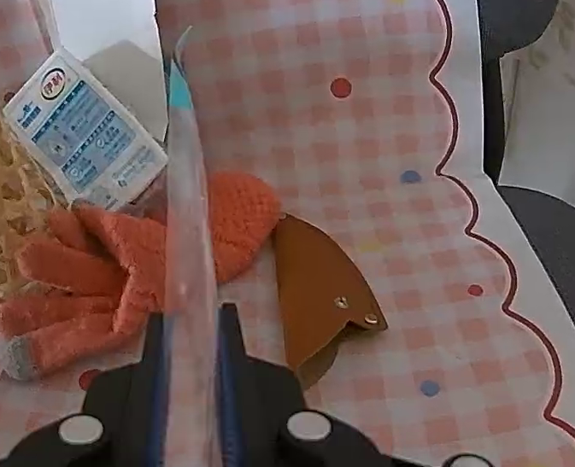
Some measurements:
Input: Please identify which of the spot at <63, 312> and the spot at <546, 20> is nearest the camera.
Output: spot at <63, 312>
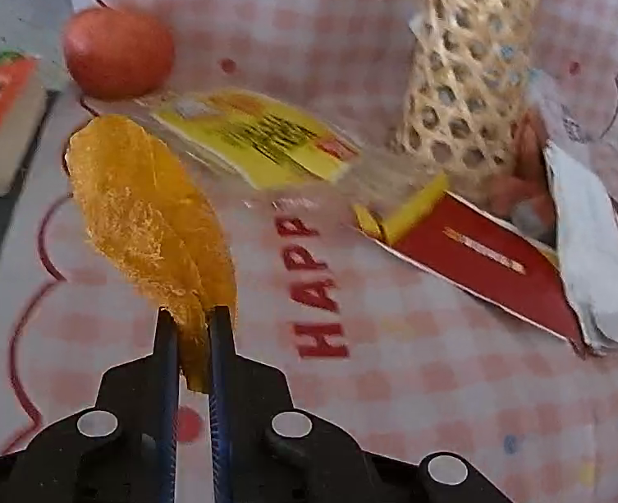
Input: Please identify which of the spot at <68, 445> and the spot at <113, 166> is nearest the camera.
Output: spot at <68, 445>
